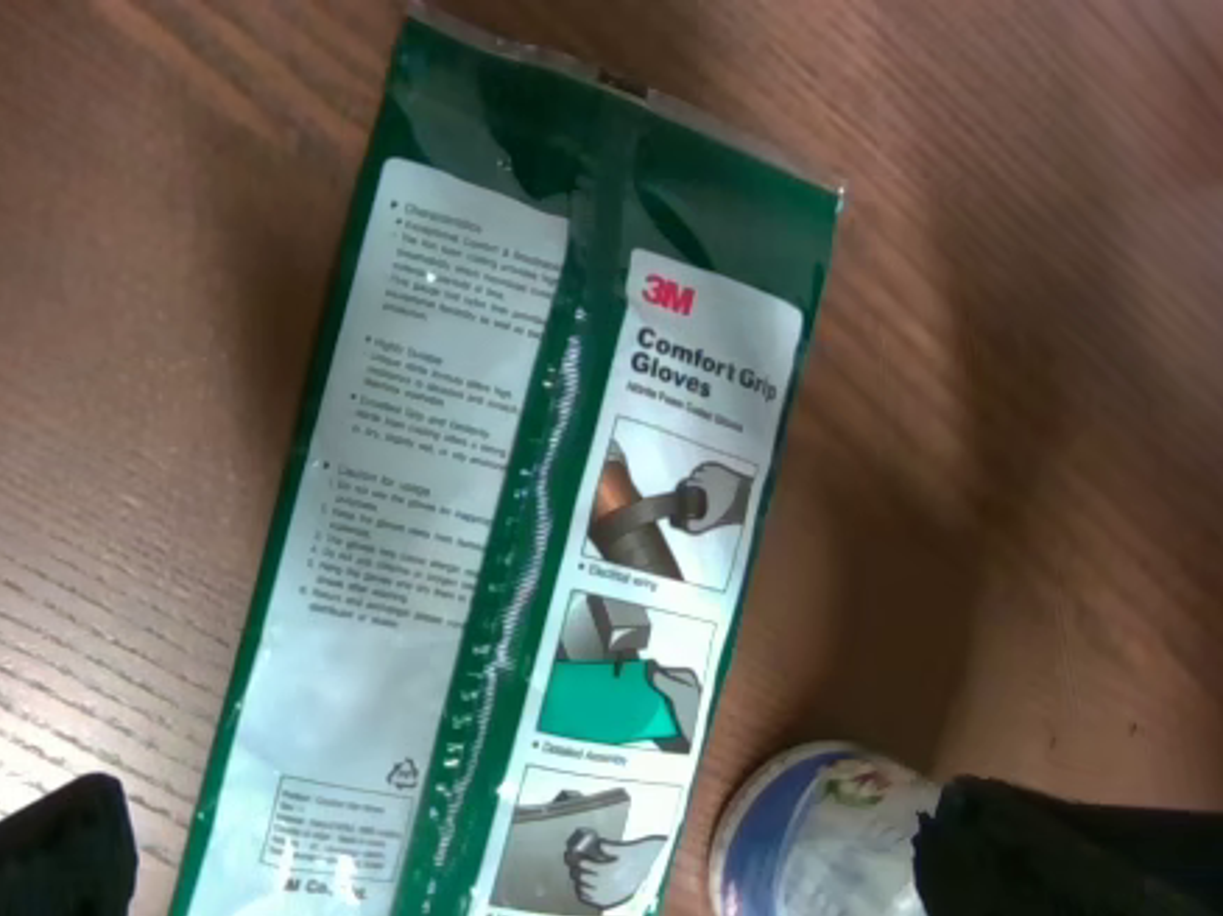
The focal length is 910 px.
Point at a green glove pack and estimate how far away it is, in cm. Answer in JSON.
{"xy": [584, 249], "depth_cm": 24.2}
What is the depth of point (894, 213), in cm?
28.9
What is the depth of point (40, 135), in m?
0.214
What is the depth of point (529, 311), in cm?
23.8
